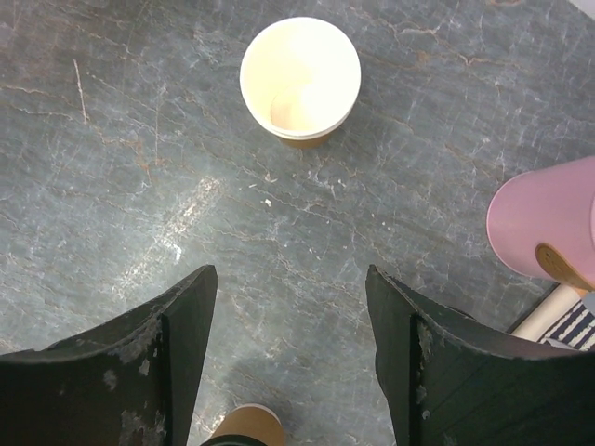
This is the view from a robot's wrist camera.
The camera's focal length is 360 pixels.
ok so the spot at (202,399) and the spot at (107,425), which one is further away from the camera in this shot
the spot at (202,399)
how far away is the spot at (396,197) from the camera in this shot
Give it in cm.
around 36.4 cm
I need the actual distance from the spot at (20,120) to the spot at (20,206), not the on-screen one. Give it in cm.
around 9.2 cm
Estimate, in the real 3D scene, the distance from the spot at (247,387) to the spot at (107,425). Give it in cm.
around 32.7 cm
Looking at this photo, is the spot at (125,398) or the spot at (247,387) farther from where the picture was taken?
the spot at (247,387)
In this picture, how far from the camera is the spot at (20,206) in cm?
around 38.0 cm
If you measured straight from the spot at (396,197) to the spot at (202,399) with a ruler, what would you get in cm?
around 28.3 cm
